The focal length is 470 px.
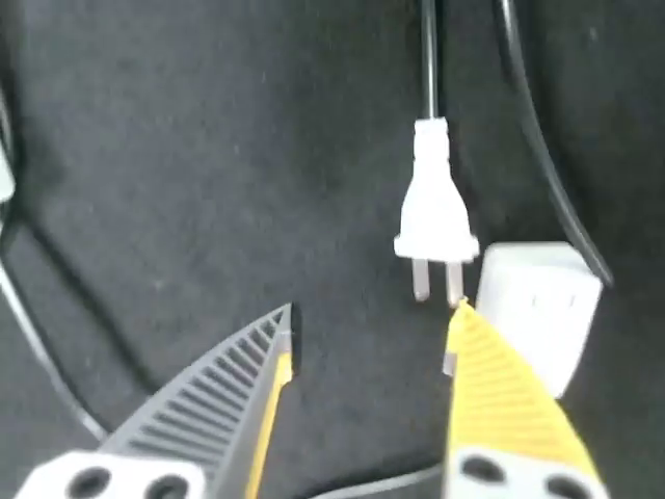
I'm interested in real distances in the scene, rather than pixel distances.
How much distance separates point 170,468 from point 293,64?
0.10 m

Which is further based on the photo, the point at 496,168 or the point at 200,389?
the point at 496,168

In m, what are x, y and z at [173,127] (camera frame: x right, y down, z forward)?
(-0.042, -0.033, 0.135)

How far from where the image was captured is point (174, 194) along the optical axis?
0.472ft

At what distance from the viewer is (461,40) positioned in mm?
125

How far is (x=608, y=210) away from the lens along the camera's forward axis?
14.5cm

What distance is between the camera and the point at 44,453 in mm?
192

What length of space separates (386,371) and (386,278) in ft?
0.13

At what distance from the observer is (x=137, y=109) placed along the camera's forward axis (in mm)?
133

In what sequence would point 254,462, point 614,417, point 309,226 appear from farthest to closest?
1. point 614,417
2. point 309,226
3. point 254,462

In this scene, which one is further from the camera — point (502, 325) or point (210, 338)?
point (210, 338)

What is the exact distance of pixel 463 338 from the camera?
0.361ft

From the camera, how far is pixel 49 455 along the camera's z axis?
19.2cm

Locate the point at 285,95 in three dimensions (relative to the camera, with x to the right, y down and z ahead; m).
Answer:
(-0.010, -0.041, 0.131)

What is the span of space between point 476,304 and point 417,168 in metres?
0.05

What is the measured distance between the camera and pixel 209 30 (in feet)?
0.41

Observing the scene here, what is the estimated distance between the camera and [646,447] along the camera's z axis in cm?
19.0

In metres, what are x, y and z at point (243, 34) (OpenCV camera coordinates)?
(-0.020, -0.055, 0.125)

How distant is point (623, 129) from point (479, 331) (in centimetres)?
7.5

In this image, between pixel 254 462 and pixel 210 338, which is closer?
pixel 254 462

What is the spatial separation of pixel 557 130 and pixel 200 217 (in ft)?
0.35

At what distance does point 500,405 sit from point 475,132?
0.257ft

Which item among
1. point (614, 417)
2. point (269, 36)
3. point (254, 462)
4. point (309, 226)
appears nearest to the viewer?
point (254, 462)
